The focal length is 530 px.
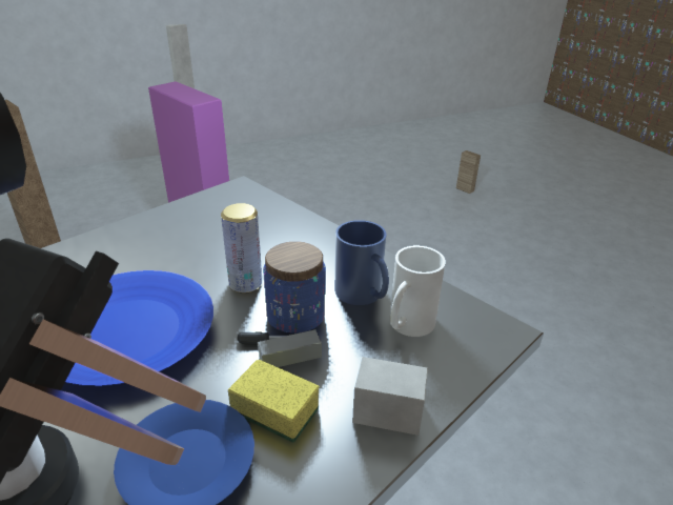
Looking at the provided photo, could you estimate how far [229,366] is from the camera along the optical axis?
69.0cm

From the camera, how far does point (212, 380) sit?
2.198ft

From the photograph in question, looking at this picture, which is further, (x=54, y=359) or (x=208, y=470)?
(x=208, y=470)

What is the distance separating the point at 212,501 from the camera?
0.517 meters

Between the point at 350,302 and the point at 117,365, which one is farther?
the point at 350,302

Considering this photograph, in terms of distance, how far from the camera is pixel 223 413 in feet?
1.995

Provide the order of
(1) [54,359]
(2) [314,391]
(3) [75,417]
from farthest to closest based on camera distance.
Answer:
(2) [314,391] > (1) [54,359] > (3) [75,417]

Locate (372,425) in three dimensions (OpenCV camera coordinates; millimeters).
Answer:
(42, 202, 613)

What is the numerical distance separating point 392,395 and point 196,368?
267mm

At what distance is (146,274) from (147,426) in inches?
11.60

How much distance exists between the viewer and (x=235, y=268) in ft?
2.598

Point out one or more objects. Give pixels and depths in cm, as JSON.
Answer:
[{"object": "block", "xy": [290, 348], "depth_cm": 68.1}, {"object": "jar", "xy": [294, 286], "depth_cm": 69.4}, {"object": "mug", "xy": [361, 263], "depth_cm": 75.9}, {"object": "sponge", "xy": [274, 399], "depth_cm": 59.7}]

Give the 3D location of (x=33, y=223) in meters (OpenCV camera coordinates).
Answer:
(-1.298, -0.124, 2.252)

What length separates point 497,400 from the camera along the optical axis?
5.801 feet

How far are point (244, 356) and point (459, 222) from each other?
2.215 meters

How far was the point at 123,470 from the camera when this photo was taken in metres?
0.544

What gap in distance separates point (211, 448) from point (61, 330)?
41.9cm

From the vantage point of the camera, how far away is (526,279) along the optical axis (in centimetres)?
235.0
